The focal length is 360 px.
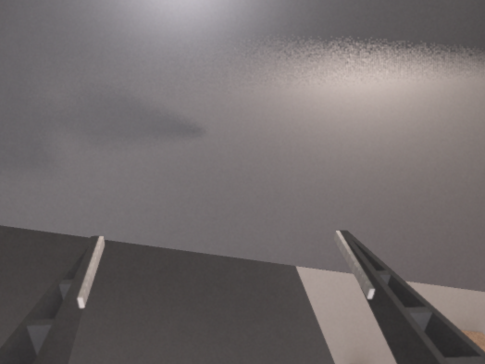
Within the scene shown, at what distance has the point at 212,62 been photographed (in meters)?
0.19

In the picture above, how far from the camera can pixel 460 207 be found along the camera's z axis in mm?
272

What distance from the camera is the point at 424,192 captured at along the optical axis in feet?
0.85

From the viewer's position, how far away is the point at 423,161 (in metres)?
0.25

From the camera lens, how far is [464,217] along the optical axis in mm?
277

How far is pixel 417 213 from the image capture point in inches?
10.57

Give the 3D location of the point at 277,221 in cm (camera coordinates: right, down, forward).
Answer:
(2.3, 2.8, 25.3)

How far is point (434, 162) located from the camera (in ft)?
0.81

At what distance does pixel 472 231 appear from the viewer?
0.29 m

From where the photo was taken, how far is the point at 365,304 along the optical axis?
1.76 metres

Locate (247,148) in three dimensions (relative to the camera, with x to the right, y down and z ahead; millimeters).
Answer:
(2, -20, 221)

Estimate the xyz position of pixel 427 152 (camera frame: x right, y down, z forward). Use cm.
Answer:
(11.7, -1.8, 24.4)
